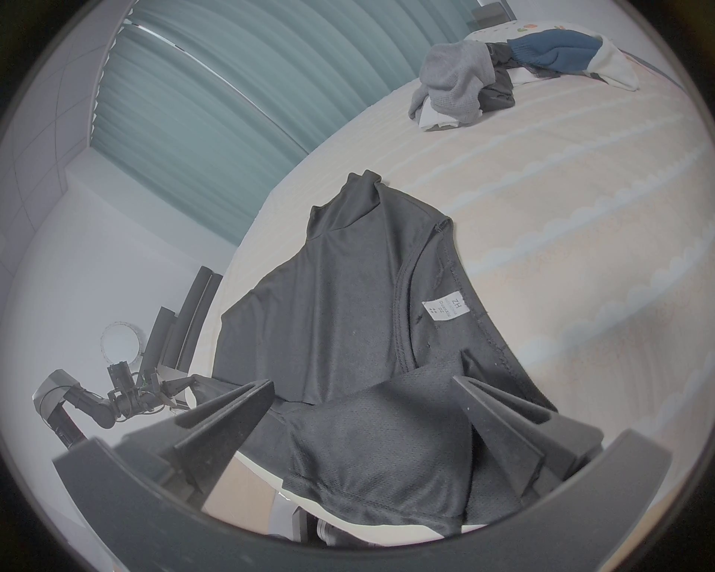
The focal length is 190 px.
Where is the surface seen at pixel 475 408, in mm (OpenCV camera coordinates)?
(49, 51, 64)

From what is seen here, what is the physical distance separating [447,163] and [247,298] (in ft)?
1.583

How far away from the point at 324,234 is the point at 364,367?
221 millimetres

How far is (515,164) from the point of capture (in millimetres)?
150

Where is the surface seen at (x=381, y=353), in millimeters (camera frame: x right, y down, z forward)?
(20, 56, 156)

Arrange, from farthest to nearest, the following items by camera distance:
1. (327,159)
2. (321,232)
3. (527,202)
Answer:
1. (327,159)
2. (321,232)
3. (527,202)

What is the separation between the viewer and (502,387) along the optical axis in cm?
9.0

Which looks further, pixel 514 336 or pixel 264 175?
pixel 264 175

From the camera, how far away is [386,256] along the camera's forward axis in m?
0.203

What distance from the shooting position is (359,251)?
0.781ft

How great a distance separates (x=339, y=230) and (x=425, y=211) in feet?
0.469

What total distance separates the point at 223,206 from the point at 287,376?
233.0 cm

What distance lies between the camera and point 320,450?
125 mm

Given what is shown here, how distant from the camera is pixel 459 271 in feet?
0.479

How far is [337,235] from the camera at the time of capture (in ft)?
0.943

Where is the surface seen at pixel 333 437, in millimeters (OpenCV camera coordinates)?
(-18, 116, 125)

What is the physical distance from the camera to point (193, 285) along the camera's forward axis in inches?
68.34

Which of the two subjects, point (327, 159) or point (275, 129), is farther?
point (275, 129)

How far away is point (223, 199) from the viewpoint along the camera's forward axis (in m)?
1.699

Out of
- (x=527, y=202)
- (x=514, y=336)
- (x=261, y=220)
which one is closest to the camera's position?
(x=514, y=336)

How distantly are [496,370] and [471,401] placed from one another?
0.164 feet

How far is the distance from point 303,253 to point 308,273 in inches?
2.59

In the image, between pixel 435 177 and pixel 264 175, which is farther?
pixel 264 175
